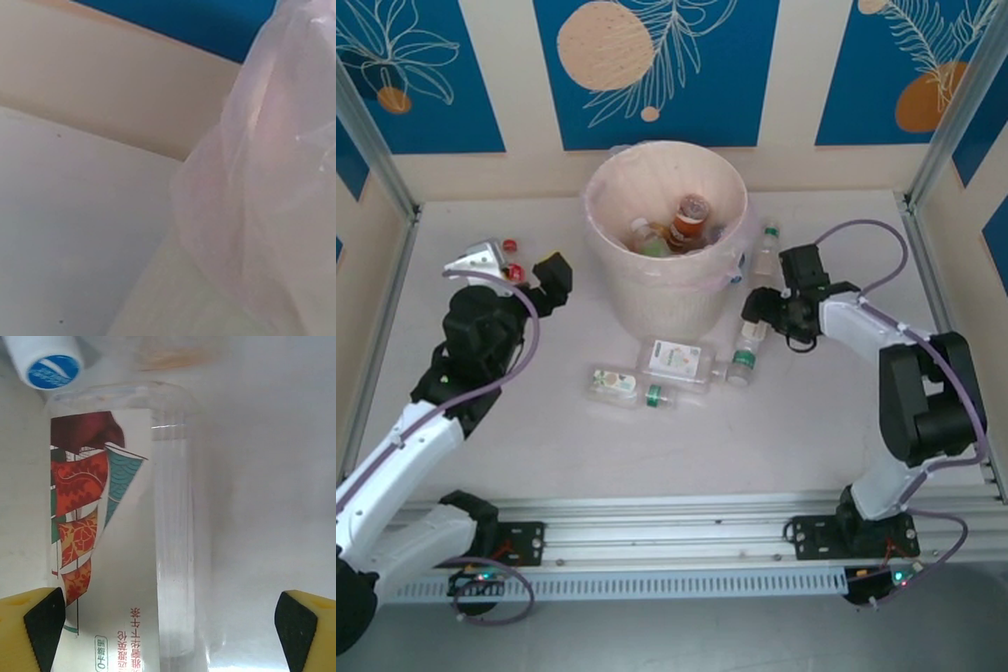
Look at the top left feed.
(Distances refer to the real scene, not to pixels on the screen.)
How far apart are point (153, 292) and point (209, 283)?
0.065 metres

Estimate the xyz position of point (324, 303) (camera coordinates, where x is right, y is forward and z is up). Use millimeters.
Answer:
(49, 197, -42)

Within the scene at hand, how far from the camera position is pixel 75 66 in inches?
21.99

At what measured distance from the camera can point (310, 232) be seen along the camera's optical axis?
0.644 feet

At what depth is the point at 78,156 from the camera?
0.569 metres

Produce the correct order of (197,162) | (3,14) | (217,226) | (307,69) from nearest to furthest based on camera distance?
1. (307,69)
2. (217,226)
3. (197,162)
4. (3,14)

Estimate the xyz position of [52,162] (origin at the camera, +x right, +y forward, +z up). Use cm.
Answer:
(-10.6, 54.7, 0.6)

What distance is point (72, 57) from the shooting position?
1.810 ft

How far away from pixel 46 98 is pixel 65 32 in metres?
0.075

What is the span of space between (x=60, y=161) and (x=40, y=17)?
0.433 ft

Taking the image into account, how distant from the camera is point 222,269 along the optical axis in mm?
245

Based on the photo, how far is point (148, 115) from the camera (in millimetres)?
607

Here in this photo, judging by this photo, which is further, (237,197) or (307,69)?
(237,197)

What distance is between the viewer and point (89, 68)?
0.562m

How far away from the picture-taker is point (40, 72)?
55.8cm

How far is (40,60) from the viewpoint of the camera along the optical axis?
0.549 m

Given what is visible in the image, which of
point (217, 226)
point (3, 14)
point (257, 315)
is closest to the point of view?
point (257, 315)

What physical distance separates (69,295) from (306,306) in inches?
11.12

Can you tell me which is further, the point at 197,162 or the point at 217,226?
the point at 197,162

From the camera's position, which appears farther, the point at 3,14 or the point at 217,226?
the point at 3,14

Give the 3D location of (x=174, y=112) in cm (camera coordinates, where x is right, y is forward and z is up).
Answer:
(0.6, 60.9, 5.7)

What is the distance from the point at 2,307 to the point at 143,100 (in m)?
0.254
